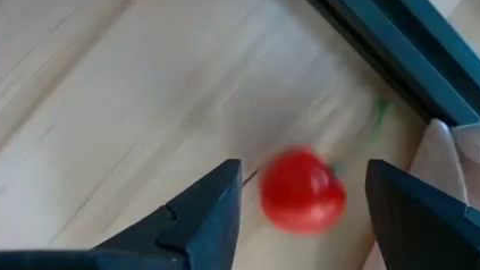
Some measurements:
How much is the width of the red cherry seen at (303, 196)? Something like 25 mm.
